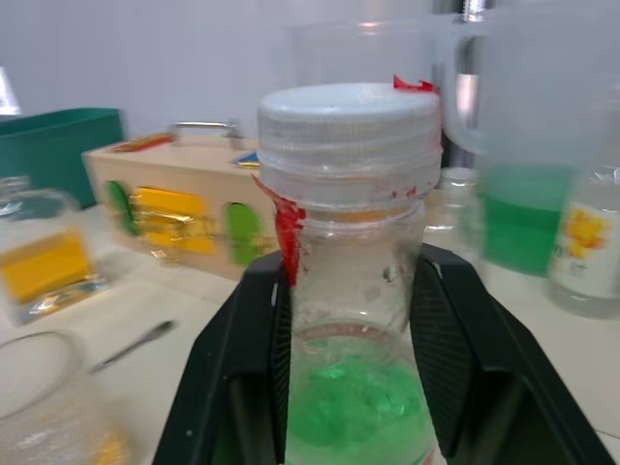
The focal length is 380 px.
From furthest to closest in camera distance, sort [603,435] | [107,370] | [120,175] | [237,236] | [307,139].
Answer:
1. [120,175]
2. [237,236]
3. [107,370]
4. [603,435]
5. [307,139]

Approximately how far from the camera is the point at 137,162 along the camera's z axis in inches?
17.71

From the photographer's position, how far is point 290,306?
8.2cm

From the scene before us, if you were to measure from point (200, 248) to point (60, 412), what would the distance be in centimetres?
24.9

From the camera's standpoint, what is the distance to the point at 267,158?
0.071 metres

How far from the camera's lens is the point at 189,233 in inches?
17.06

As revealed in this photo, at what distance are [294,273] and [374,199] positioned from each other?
0.081 feet

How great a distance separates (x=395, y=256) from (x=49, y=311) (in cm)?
44.4

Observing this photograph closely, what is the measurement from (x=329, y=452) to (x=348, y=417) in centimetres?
1.2

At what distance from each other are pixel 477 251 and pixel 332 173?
1.016 feet

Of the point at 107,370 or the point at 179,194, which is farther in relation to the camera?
the point at 179,194

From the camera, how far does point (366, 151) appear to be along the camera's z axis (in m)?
0.063

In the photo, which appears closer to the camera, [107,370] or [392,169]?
[392,169]

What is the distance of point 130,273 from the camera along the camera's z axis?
464mm

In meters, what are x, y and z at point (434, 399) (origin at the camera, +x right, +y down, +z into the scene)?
(0.025, 0.034, 0.075)

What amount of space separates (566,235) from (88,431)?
0.383m

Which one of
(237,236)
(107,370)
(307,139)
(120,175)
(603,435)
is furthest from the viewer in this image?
(120,175)

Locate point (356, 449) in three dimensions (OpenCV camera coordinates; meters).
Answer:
(0.013, 0.060, 0.102)

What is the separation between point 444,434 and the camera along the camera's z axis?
7.0cm

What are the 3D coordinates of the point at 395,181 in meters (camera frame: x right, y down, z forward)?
(0.015, -0.008, 0.067)

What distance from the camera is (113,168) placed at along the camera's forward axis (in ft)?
1.564

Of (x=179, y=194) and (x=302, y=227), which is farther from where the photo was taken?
(x=179, y=194)

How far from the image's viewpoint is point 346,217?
0.228 ft
